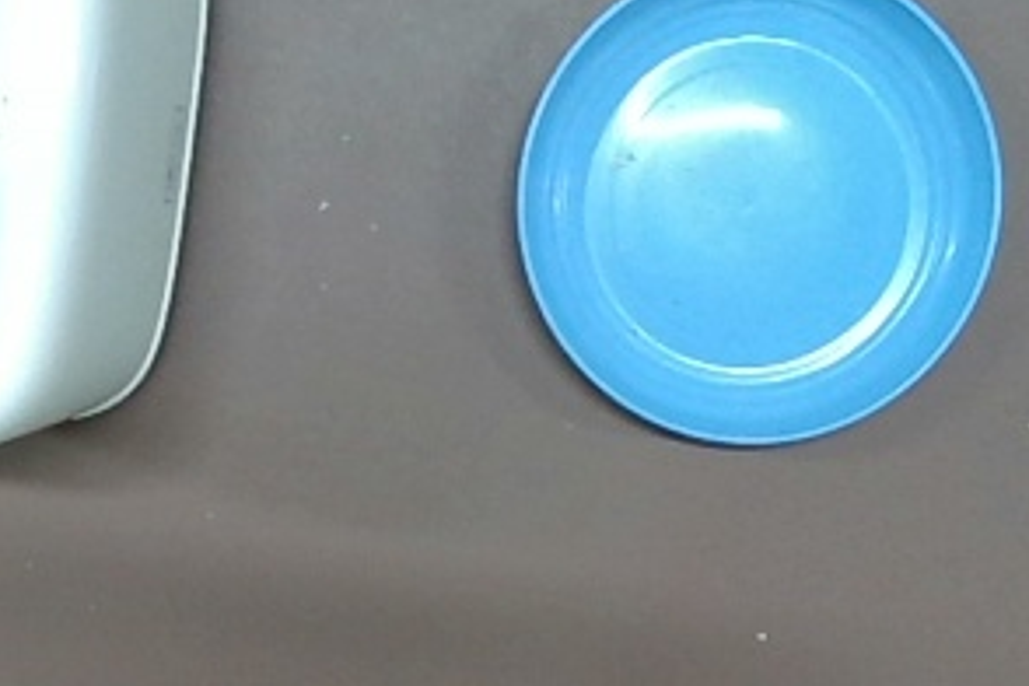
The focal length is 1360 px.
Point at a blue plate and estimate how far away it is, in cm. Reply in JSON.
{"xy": [761, 159], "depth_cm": 56.4}
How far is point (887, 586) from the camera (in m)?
0.603
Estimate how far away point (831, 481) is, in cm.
59.6
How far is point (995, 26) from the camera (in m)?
0.562
